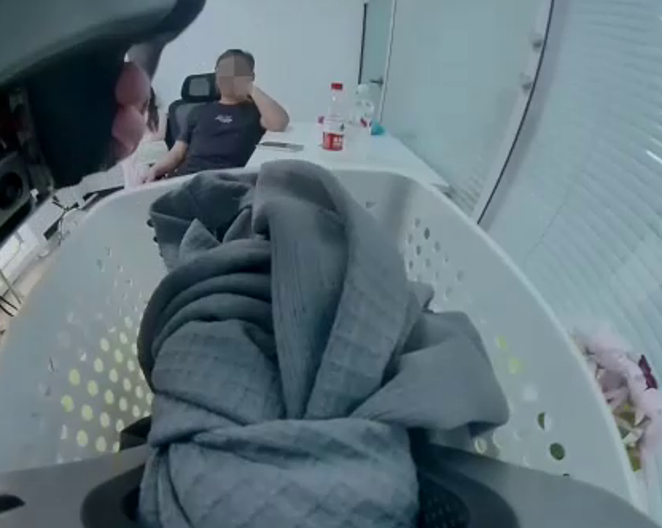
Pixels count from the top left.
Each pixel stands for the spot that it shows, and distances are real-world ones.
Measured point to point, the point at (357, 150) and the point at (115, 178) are 3.2 m apart.
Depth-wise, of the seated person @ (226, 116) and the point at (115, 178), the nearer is the seated person @ (226, 116).
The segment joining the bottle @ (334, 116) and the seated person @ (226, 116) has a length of 0.7 m.
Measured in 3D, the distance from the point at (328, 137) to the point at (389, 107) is 0.8 m.
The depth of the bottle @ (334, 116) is 0.7 m.
